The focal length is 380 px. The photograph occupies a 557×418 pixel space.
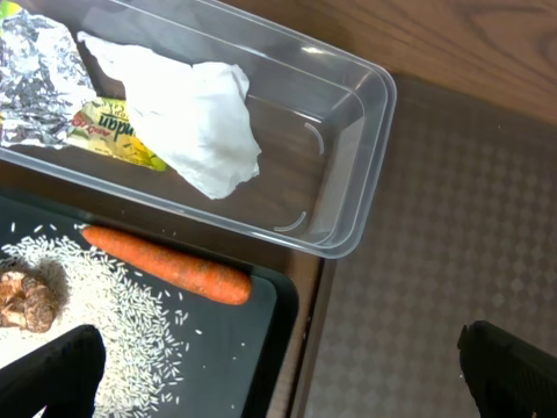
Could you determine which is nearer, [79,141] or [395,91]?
[395,91]

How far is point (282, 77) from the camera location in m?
0.290

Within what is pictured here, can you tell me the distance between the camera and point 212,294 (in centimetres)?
28.8

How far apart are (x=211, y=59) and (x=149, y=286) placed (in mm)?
186

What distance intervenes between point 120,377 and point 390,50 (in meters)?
0.373

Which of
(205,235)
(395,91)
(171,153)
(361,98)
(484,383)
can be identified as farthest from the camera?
(205,235)

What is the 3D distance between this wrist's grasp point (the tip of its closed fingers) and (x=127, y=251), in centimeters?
22.2

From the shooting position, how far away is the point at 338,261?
0.327 meters

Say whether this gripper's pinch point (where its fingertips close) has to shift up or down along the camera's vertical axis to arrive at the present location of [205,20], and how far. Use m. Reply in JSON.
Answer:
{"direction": "up", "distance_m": 0.161}

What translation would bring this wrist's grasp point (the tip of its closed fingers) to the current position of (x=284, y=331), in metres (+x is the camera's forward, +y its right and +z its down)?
(0.205, 0.005, 0.064)

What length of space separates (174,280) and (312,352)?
12.9 cm

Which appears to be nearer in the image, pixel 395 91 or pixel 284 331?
pixel 395 91

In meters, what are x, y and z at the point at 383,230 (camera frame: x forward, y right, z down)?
(0.338, 0.095, 0.019)

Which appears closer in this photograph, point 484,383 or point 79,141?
point 484,383

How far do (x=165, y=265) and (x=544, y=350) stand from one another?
356 mm

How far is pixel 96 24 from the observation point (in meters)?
0.305

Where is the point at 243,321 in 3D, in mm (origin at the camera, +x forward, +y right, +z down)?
(309, -29, 92)

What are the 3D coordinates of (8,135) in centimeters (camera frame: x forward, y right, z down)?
(27.8, -19.9, -5.4)

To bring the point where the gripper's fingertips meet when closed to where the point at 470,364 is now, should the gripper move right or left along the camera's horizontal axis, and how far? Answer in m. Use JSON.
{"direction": "right", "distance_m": 0.047}

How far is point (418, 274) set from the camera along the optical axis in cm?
33.9

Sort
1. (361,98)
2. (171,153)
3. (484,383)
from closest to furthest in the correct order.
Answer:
(484,383) → (361,98) → (171,153)

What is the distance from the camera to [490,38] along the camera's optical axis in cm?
38.5

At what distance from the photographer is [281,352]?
0.296 metres

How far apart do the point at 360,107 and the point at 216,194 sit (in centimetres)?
12.9

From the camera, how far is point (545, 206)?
36.9 centimetres

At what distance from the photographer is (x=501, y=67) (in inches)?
15.07

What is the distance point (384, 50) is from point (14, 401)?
0.382 meters
